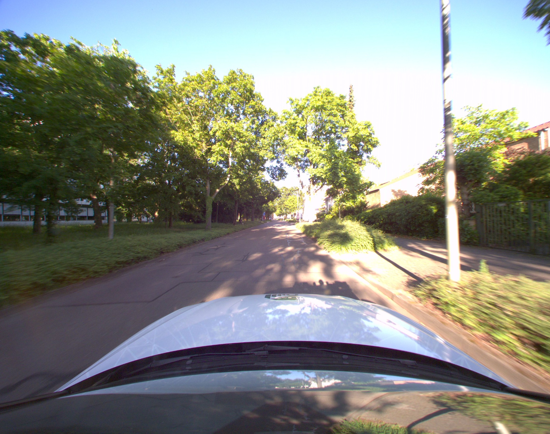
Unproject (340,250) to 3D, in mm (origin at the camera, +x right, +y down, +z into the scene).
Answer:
(2531, 1437, 8523)

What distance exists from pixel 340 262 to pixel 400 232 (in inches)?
330

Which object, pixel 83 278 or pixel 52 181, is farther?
pixel 52 181

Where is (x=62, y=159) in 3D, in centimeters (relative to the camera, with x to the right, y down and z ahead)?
(-1068, -273, 1017)

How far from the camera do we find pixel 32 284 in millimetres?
4088

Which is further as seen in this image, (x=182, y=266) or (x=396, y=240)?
(x=396, y=240)

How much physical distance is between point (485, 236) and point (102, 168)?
1764cm

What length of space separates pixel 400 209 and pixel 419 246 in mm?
4714

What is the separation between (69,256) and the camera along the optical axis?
5.37m

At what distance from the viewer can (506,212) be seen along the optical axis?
26.2ft

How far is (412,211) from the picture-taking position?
10.7 meters

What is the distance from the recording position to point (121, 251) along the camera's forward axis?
266 inches

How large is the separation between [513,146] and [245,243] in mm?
18256

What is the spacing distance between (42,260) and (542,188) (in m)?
16.5

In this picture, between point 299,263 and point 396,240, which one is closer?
point 299,263

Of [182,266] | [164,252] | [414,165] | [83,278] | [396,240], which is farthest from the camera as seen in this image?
[414,165]

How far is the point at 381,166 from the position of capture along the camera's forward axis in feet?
68.1

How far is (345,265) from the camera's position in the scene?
663 cm

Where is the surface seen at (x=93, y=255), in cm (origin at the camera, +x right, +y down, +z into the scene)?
(-534, 114, 593)

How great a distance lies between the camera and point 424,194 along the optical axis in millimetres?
12536

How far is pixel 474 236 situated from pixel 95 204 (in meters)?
31.2

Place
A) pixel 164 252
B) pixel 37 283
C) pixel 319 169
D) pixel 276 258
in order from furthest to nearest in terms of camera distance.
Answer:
pixel 319 169
pixel 164 252
pixel 276 258
pixel 37 283

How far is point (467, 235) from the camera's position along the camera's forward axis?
8.26 metres
